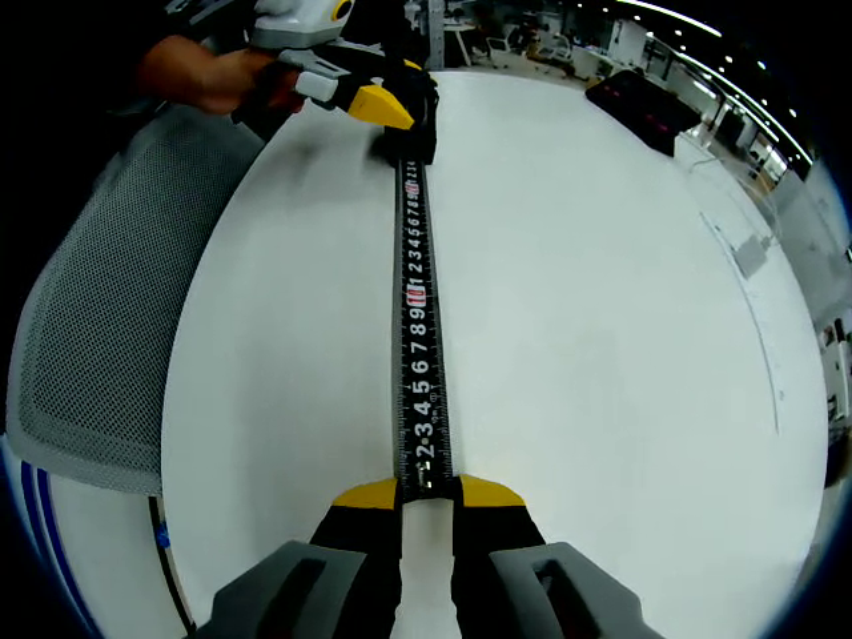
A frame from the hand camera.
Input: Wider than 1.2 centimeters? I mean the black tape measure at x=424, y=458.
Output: yes
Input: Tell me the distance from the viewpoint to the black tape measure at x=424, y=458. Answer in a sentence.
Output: Looking through the camera, the black tape measure at x=424, y=458 is about 11.1 centimeters away.
